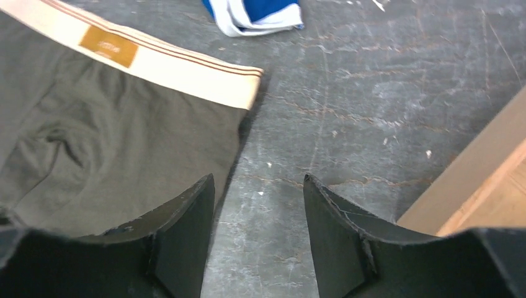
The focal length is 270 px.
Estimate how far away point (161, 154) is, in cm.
23.2
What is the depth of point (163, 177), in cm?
23.0
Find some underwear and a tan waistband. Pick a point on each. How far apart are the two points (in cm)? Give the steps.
Underwear: pixel (124, 107), depth ≈ 24.0 cm
Tan waistband: pixel (185, 71), depth ≈ 23.5 cm
Difference in the image plane ≈ 6.4 cm
Depth difference = 24.0 - 23.5 = 0.5 cm
Straight-line distance = sqrt(difference in the image plane^2 + depth difference^2) = sqrt(6.4^2 + 0.5^2) = 6.4 cm
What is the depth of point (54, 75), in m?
0.253
